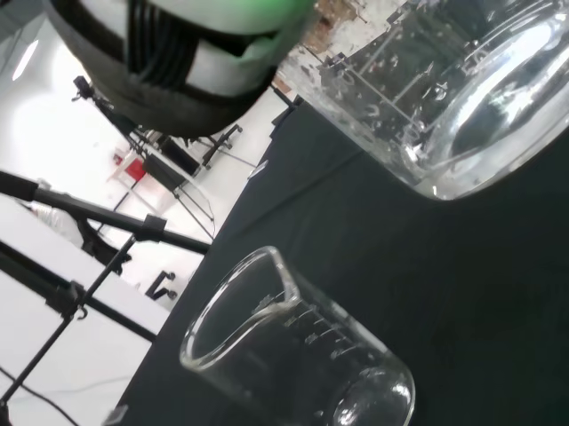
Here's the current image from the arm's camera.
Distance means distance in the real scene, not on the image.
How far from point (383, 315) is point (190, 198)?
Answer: 3419 millimeters
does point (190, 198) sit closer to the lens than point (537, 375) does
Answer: No
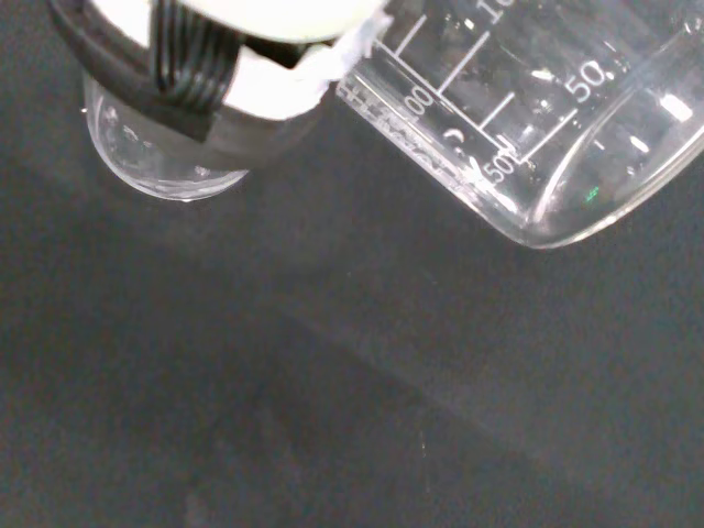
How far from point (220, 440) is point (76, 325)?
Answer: 63 millimeters
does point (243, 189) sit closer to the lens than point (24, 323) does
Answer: No
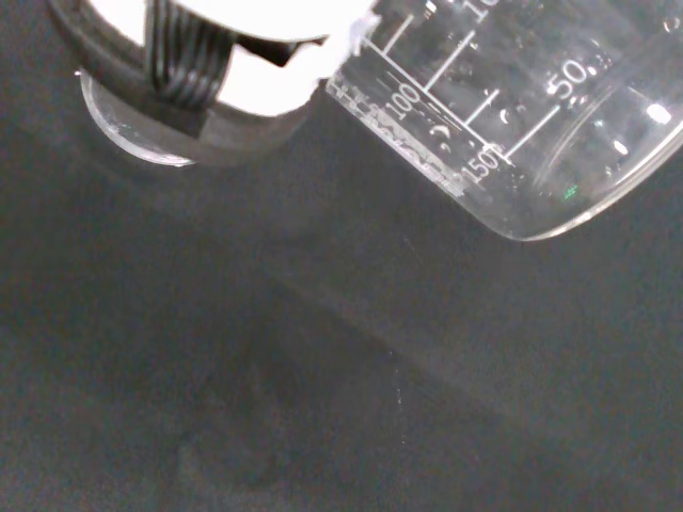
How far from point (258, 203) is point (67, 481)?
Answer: 121 millimeters
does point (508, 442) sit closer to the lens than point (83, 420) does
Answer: No
